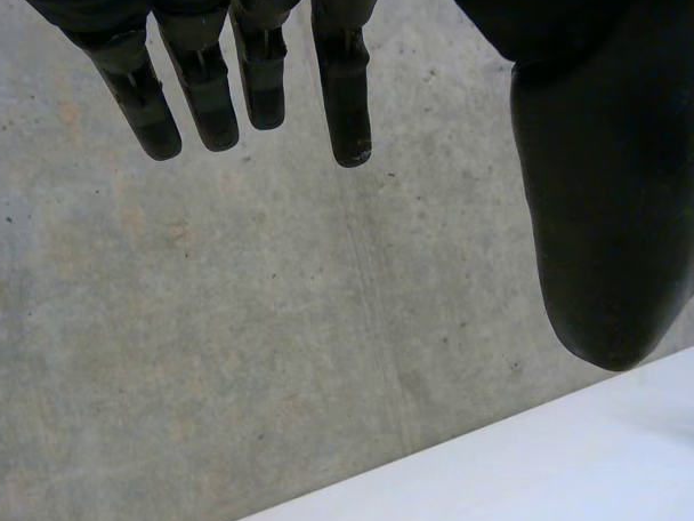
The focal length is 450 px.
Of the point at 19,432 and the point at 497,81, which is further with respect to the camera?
the point at 497,81

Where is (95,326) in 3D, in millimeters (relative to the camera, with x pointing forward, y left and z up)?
(585, 331, -86)

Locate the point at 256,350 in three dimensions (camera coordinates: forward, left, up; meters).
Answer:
(0.635, 0.129, -0.127)

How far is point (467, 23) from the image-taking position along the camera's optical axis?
2.428 ft

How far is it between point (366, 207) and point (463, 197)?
165 mm

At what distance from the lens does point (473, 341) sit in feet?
2.358

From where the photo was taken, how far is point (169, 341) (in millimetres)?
607

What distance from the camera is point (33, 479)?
0.560 m

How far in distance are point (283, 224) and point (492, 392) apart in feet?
1.408

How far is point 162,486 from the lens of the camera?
597 millimetres

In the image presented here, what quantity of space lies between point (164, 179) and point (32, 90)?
0.196 m

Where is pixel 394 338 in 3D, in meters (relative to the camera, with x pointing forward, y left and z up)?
(0.686, -0.072, -0.120)

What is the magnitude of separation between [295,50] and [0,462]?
0.675m

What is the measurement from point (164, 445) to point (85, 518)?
0.421 ft

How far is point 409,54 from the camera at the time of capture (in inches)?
27.99

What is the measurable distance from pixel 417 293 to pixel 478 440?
0.242 metres

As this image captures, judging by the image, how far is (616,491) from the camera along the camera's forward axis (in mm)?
532

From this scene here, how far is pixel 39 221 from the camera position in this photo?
1.884ft

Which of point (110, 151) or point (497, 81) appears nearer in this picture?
point (110, 151)

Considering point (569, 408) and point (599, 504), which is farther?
point (569, 408)

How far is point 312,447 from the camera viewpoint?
64.9 cm
